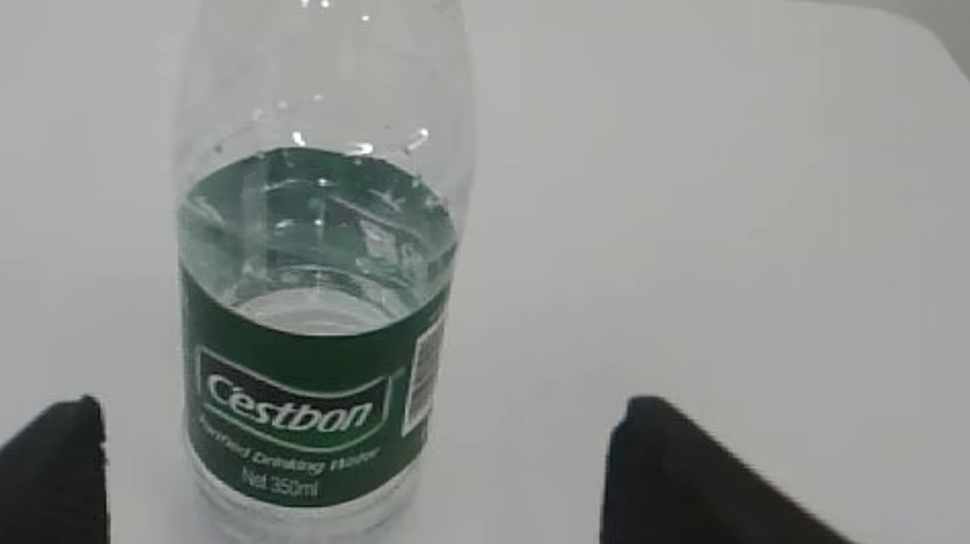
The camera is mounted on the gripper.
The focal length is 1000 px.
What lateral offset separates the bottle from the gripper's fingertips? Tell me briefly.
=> 0.003 m to the left, more or less.
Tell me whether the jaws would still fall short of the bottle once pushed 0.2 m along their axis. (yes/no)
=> No
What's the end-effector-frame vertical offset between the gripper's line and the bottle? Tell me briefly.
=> Roughly 0.021 m up.
